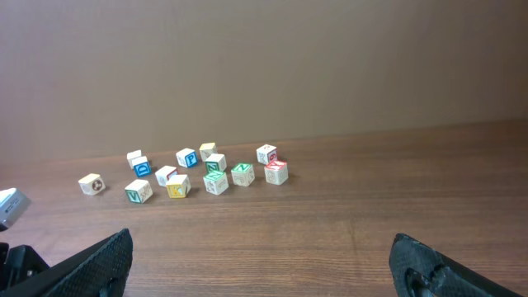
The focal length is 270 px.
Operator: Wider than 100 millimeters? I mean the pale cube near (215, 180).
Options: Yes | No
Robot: No
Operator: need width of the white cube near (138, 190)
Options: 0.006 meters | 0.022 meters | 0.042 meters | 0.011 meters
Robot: 0.042 meters
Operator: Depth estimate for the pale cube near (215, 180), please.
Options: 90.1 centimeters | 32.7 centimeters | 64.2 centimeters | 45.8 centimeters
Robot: 45.8 centimeters
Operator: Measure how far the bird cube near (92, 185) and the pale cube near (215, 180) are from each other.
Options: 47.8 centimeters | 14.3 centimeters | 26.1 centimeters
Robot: 26.1 centimeters
